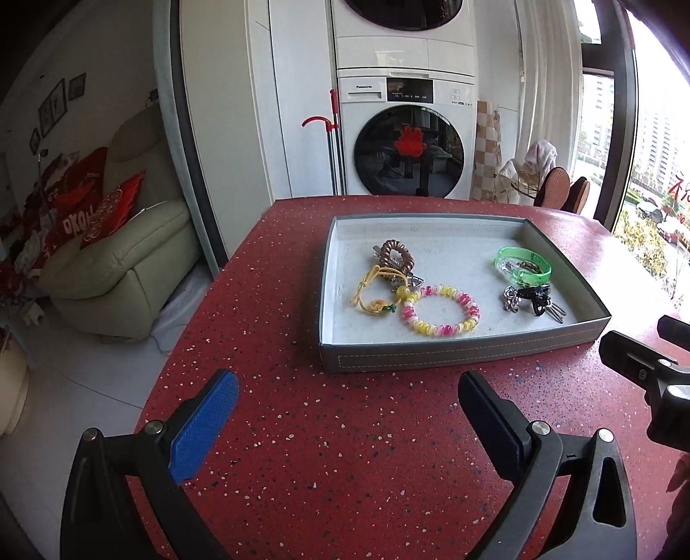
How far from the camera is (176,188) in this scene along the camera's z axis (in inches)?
36.35

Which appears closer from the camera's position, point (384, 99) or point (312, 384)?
point (312, 384)

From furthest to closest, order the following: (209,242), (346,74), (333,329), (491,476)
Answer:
(209,242), (346,74), (333,329), (491,476)

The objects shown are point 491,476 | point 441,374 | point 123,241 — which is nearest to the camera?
point 491,476

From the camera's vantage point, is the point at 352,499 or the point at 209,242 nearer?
the point at 352,499

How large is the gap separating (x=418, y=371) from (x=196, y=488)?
0.639 ft

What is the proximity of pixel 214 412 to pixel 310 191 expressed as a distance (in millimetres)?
1227

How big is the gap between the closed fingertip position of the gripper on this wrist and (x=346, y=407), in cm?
6.9

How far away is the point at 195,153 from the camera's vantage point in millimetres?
763

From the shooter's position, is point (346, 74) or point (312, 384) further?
point (346, 74)

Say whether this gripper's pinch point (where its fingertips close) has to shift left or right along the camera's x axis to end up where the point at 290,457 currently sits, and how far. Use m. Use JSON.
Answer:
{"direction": "left", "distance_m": 0.039}

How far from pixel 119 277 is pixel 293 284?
2.426 feet

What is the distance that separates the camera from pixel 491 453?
70 millimetres

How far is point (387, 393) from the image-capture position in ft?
0.615

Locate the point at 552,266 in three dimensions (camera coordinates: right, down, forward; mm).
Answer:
(265, -37, 270)

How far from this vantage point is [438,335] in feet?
0.714

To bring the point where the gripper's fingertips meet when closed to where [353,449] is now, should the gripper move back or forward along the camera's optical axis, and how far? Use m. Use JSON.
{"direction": "forward", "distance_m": 0.025}

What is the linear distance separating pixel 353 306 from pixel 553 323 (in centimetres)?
21.0

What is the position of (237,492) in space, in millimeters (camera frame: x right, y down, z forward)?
(-74, 133, 132)

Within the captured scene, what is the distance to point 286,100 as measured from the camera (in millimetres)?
890

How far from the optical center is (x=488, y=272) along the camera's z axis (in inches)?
11.02

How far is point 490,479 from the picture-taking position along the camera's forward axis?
4.94 inches

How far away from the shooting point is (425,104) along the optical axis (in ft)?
2.821

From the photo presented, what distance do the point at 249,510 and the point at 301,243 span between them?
322 mm

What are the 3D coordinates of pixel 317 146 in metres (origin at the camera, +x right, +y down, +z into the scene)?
(-0.134, -0.652, 1.036)

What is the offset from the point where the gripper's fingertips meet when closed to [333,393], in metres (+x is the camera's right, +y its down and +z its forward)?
(-0.011, 0.040, 0.060)

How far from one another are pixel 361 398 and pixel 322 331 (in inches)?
2.29
